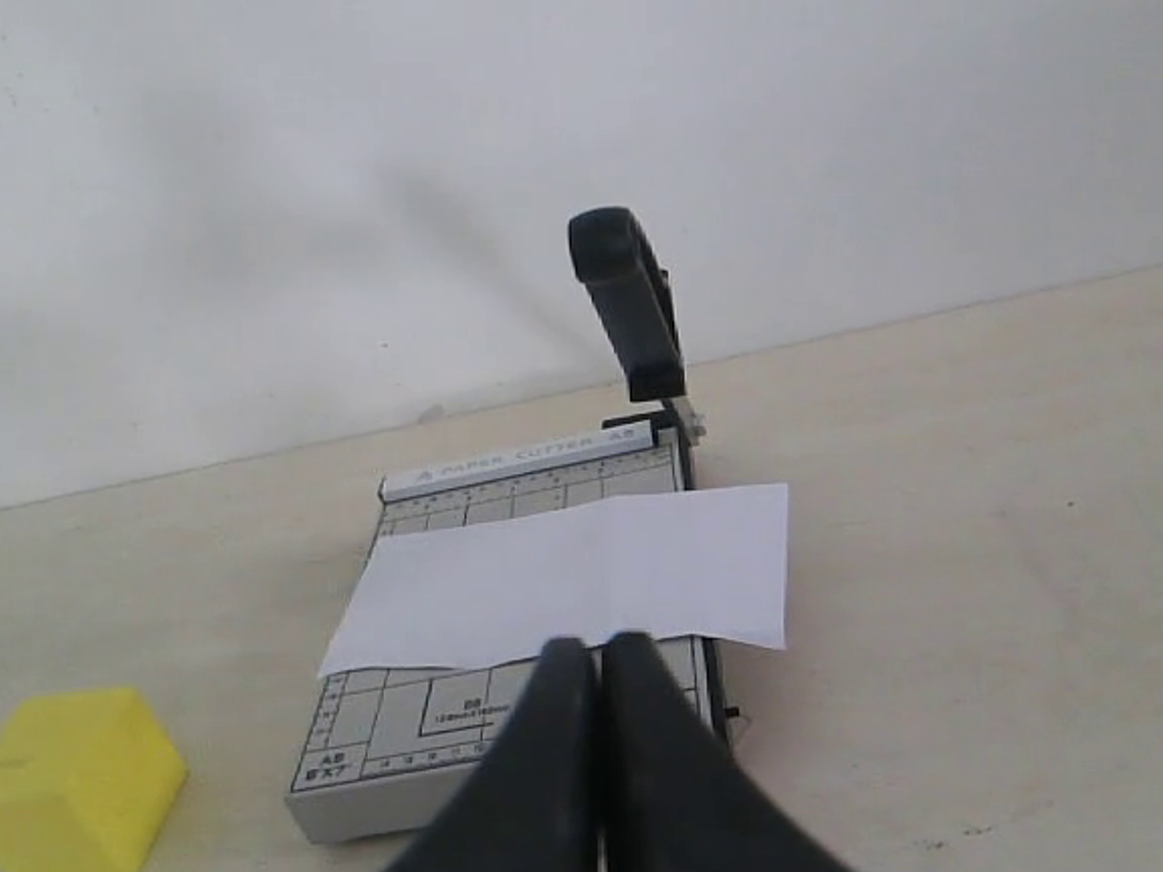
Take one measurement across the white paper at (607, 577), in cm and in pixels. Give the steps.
Actual size: about 21.7 cm
Edge pixels: (355, 594), (786, 565)
Size in pixels = sqrt((786 - 355)^2 + (594 - 565)^2) = 432 px
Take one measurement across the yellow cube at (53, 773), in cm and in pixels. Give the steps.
Actual size: about 8.3 cm
Edge pixels: (0, 733), (150, 846)
Size in pixels = sqrt((150 - 0)^2 + (846 - 733)^2) = 188 px
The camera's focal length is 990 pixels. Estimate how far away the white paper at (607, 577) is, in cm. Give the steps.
Distance from the camera = focal length * actual size / size in pixels = 990 * 21.7 / 432 = 49.7 cm
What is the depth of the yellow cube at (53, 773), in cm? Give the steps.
Distance from the camera = focal length * actual size / size in pixels = 990 * 8.3 / 188 = 43.7 cm
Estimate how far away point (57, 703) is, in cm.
45.8
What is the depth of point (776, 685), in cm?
43.6
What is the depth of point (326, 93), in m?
0.597
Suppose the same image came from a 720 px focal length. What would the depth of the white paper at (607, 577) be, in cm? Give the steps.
Distance from the camera = focal length * actual size / size in pixels = 720 * 21.7 / 432 = 36.2 cm
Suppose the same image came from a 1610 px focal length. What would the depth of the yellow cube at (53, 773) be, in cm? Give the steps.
Distance from the camera = focal length * actual size / size in pixels = 1610 * 8.3 / 188 = 71.1 cm
